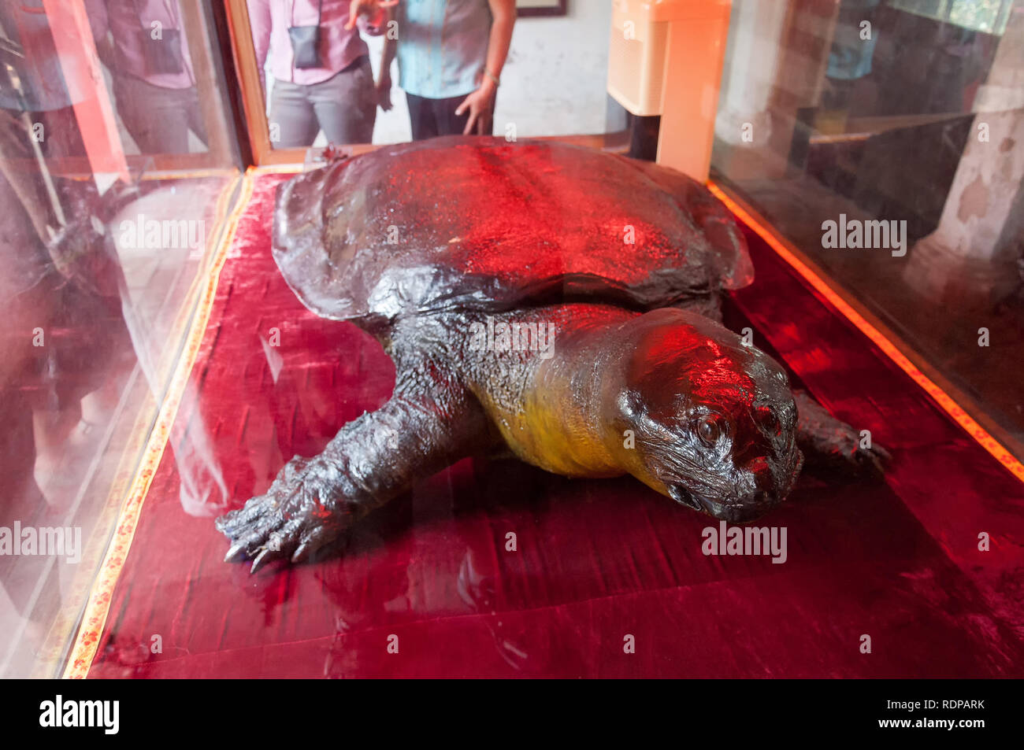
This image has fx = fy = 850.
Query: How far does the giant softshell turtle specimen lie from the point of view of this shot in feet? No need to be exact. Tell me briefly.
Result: Around 5 feet.
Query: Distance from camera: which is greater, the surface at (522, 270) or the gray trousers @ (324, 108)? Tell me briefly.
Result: My answer is the gray trousers @ (324, 108).
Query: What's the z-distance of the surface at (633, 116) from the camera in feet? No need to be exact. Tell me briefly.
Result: Depth: 9 feet.
